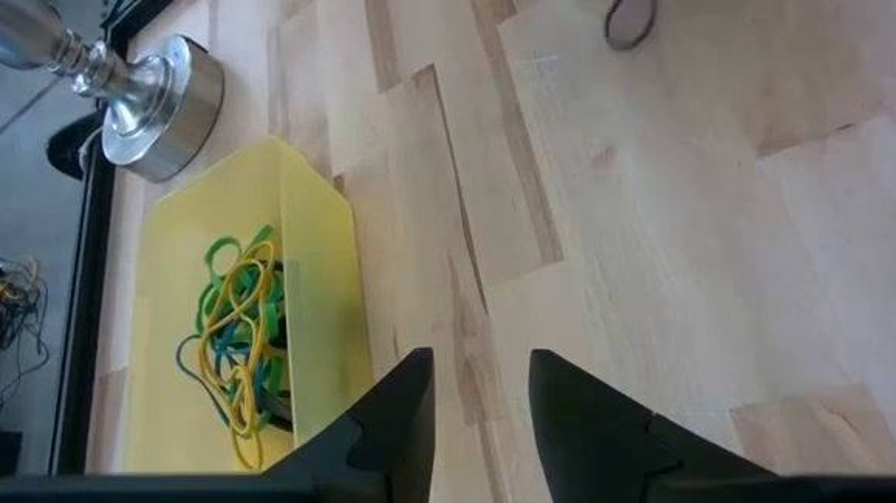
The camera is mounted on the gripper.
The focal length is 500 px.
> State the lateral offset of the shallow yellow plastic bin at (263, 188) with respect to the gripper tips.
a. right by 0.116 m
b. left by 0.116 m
b
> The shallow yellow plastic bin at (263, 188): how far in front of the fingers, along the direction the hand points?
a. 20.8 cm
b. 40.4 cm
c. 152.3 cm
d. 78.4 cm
a
